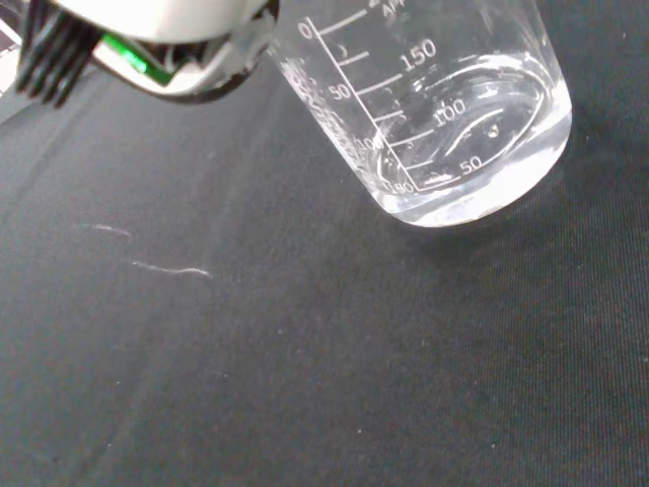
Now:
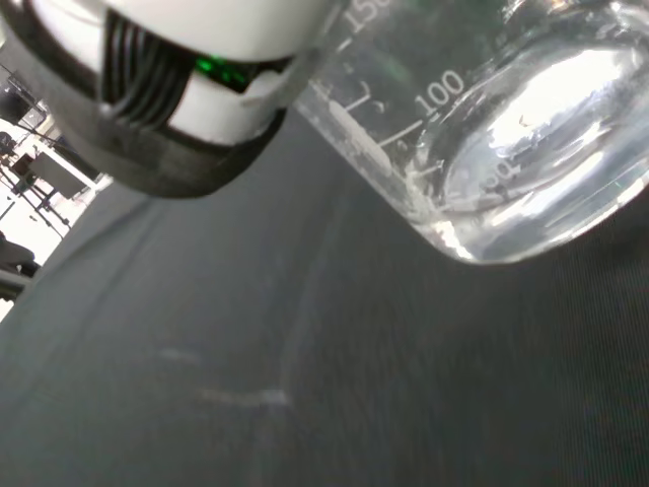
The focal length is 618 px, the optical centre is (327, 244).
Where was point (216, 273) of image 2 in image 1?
[150, 155]
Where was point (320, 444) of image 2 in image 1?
[230, 308]
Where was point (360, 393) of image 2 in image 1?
[267, 271]
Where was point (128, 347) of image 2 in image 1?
[62, 215]
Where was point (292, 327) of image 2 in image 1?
[216, 212]
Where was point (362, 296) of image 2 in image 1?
[279, 192]
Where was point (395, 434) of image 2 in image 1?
[290, 304]
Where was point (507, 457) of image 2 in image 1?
[367, 323]
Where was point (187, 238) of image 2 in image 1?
[123, 117]
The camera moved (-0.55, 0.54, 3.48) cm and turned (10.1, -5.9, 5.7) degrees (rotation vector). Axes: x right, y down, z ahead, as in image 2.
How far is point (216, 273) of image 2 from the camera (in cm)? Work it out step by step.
Same point in image 1: (150, 155)
Lens distortion: small
Corrected for the turn = (150, 155) rotated by (-10.1, 5.9, -5.7) degrees = (216, 280)
Disparity in y = 280 - 273 = 7 px, too small to triangulate
Depth ≈ 31.5 cm
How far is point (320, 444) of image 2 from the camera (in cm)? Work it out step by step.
Same point in image 1: (230, 308)
Lens distortion: small
Corrected for the turn = (230, 308) rotated by (-10.1, 5.9, -5.7) degrees = (305, 427)
Disparity in y = 427 - 444 = -17 px
Pixels from centre = 427 - 244 = 183 px
Depth = (focal length · move down - pixels from centre · move ahead) / disparity = (618 · 0.54 - 183 · 3.48) / (-17) = (333.72 - 636.84) / (-17) = -303.12 / (-17) = 17.8 cm
